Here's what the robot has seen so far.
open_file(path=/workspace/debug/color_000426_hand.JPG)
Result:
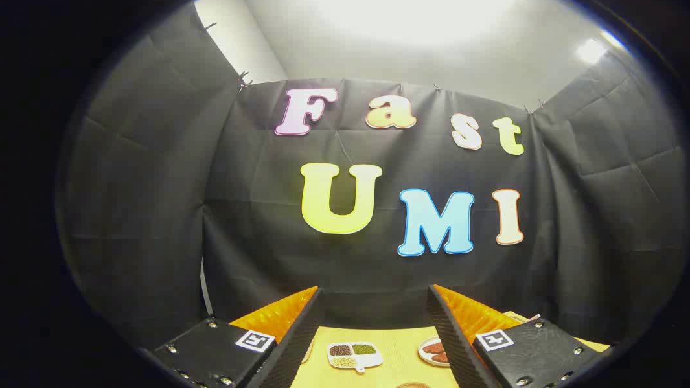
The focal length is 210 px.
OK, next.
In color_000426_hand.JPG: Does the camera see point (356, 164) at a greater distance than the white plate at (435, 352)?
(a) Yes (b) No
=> a
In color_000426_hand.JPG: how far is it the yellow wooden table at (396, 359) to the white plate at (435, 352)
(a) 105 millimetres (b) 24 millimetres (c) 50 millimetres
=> a
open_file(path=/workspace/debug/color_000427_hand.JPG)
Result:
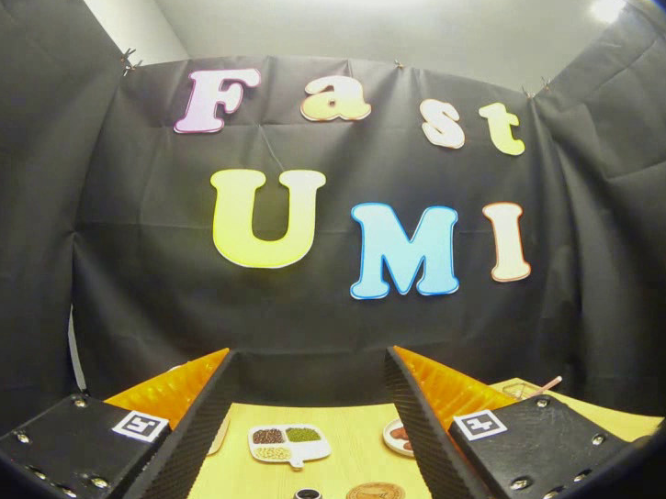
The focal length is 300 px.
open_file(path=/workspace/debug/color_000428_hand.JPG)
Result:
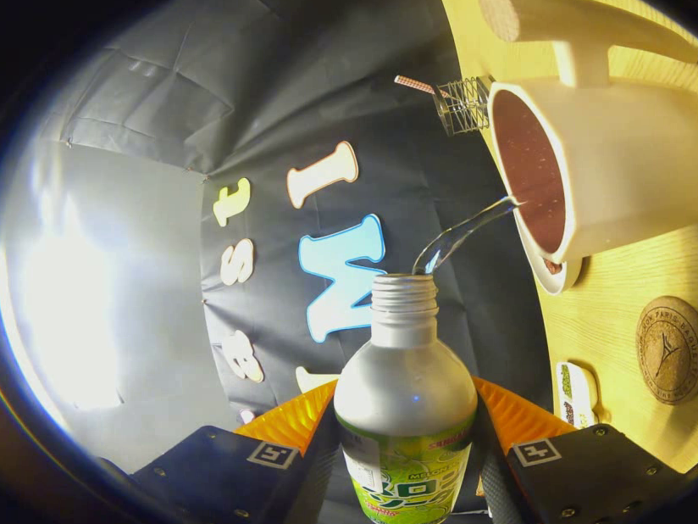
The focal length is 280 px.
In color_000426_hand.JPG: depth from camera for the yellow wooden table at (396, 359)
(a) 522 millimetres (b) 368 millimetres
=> b
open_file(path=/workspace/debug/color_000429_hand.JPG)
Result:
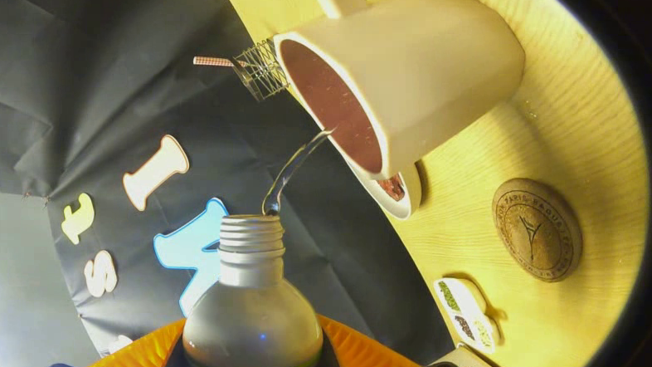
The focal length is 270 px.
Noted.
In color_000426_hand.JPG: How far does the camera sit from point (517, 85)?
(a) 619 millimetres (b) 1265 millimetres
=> b
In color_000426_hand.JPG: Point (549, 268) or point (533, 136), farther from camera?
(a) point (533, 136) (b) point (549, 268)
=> a
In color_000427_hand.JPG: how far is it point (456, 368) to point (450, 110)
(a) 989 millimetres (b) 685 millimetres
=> a
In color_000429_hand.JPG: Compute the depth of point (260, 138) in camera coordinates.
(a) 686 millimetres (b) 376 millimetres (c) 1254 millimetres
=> a
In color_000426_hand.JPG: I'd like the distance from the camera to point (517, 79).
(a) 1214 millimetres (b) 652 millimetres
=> a
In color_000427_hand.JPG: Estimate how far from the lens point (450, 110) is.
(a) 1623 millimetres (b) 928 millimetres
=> b
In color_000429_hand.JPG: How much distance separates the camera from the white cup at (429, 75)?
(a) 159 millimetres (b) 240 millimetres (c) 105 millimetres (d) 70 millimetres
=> d
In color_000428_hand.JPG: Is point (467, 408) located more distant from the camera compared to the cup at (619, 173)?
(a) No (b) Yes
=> b
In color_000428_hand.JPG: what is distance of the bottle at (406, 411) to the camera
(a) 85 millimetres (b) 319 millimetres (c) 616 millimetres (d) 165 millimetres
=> a
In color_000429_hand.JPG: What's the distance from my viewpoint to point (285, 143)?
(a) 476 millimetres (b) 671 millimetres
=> b
